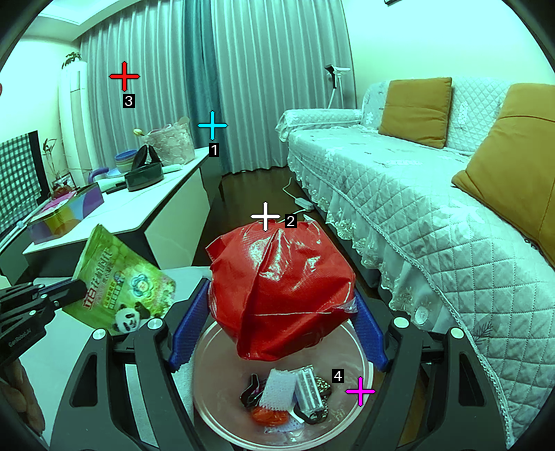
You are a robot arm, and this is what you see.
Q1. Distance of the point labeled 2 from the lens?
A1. Roughly 1.25 m from the viewpoint.

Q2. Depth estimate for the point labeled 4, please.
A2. Its depth is about 0.20 m.

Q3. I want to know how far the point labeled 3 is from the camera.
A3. About 1.39 m.

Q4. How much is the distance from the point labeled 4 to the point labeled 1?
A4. The distance is about 2.18 m.

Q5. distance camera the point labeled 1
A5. Looks like 1.85 m.

